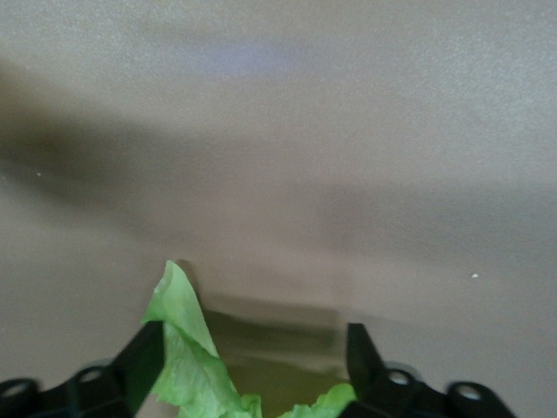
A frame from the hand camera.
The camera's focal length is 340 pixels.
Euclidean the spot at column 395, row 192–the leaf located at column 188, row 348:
116 millimeters
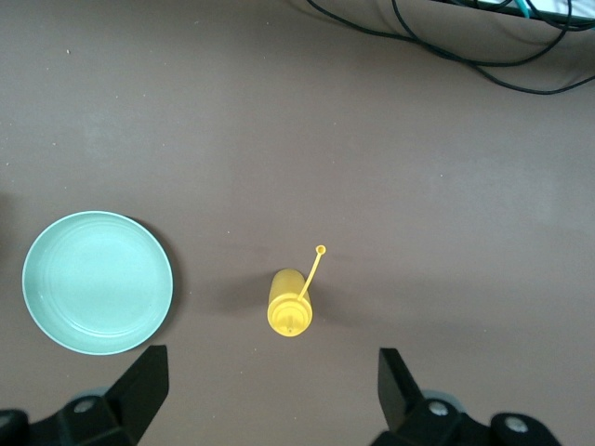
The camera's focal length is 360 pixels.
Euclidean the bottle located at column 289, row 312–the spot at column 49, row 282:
358 millimeters
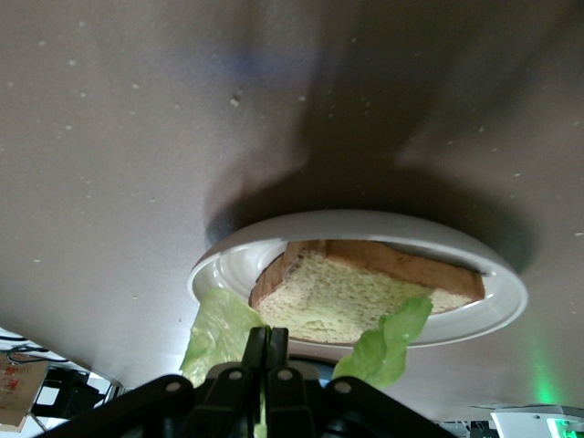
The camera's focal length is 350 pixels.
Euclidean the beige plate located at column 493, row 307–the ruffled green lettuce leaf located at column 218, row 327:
164 millimeters
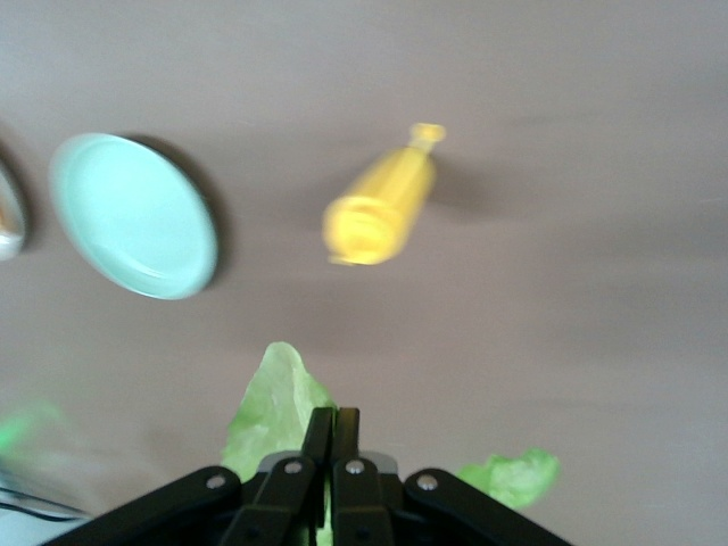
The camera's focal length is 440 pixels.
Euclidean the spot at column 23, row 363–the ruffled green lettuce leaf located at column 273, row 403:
845 millimeters
